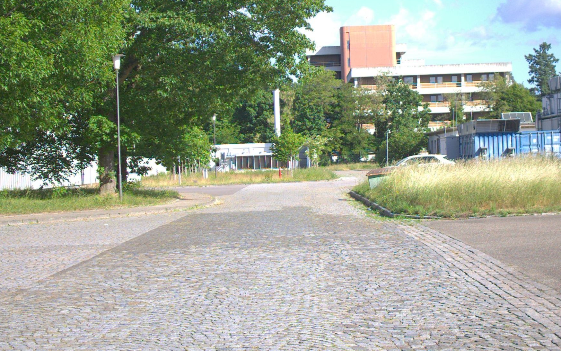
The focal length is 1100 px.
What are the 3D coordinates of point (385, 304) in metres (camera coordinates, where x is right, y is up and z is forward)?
(1.10, -1.36, 11.61)

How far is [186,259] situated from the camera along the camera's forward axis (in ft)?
56.9

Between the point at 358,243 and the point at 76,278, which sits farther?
the point at 358,243

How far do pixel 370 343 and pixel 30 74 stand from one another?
21.7m

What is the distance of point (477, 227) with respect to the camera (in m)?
23.7

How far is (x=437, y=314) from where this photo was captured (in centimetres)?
1087

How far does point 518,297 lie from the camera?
1220cm

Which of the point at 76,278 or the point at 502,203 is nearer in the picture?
the point at 76,278

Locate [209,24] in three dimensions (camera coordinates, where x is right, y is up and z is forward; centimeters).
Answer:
(-268, 569, 4181)

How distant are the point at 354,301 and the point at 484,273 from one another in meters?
3.22

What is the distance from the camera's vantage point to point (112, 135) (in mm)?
44527

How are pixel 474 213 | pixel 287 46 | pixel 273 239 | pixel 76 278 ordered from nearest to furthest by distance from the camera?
1. pixel 76 278
2. pixel 273 239
3. pixel 474 213
4. pixel 287 46

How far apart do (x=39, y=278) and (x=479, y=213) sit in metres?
14.7

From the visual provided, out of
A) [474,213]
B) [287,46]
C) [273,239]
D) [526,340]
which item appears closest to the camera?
[526,340]

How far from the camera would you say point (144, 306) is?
11.6 m

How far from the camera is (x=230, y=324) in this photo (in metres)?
10.4

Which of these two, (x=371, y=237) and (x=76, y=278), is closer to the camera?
(x=76, y=278)

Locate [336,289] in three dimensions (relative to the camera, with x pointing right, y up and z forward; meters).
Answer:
(0.67, -1.34, 13.10)

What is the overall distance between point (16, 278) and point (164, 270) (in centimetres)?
204

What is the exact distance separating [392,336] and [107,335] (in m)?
2.56

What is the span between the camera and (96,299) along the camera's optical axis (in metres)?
12.4

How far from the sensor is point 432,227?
82.2 ft

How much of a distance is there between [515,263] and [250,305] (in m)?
5.43
